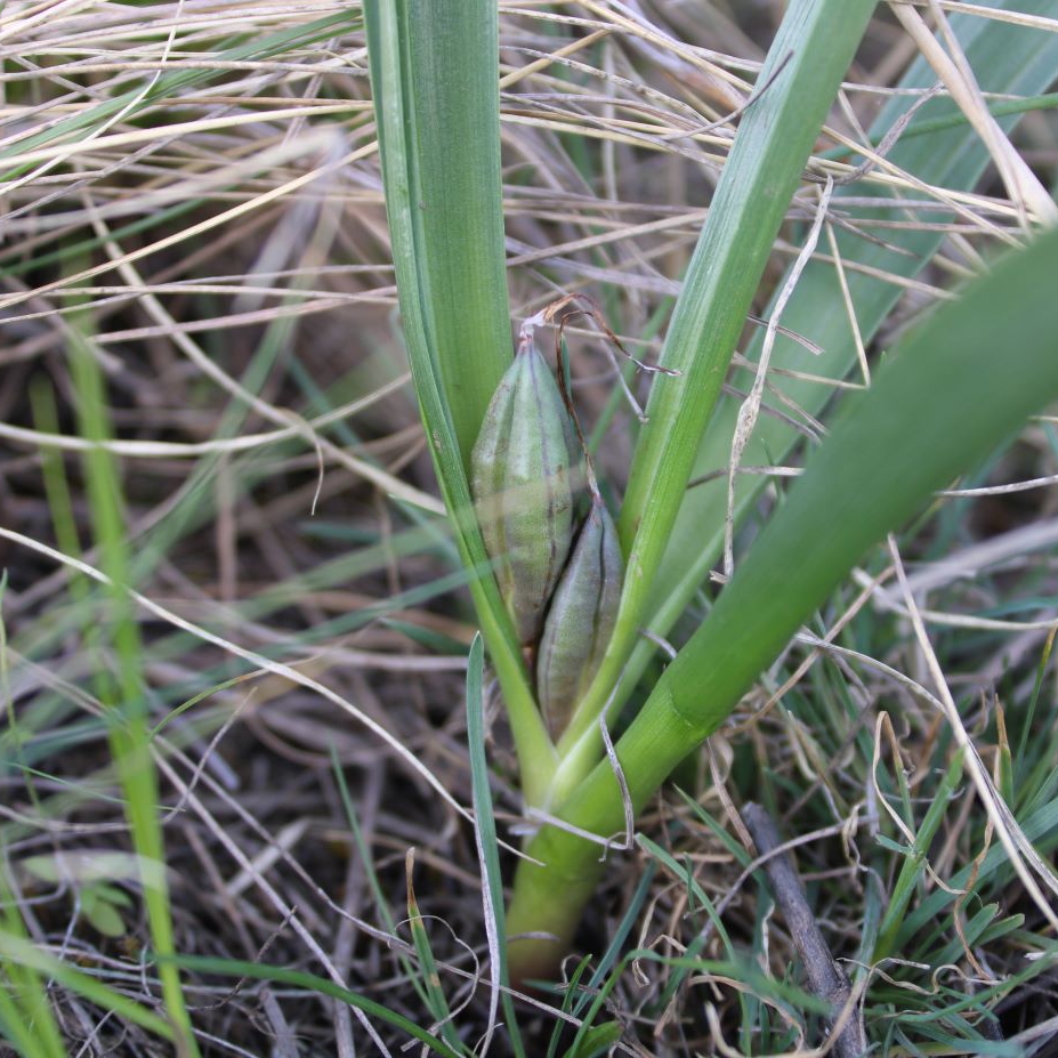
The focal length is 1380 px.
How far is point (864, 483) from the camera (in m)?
0.086
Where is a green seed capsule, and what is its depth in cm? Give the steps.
Position in the image: (525, 485)
Endpoints: (525, 346), (525, 641)
Size in pixels = 641 - 346 = 295 px
True size ≈ 2.5 cm
Depth = focal length * true size / size in pixels = 1380 * 2.5 / 295 = 11.7 cm
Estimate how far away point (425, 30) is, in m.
0.104
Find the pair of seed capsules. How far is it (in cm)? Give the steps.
Position in the image: (548, 529)
Endpoints: (523, 325), (564, 728)
Size in pixels = sqrt((564 - 523)^2 + (728 - 325)^2) = 405 px
True size ≈ 3.5 cm
Depth = focal length * true size / size in pixels = 1380 * 3.5 / 405 = 11.9 cm
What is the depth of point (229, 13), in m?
0.136
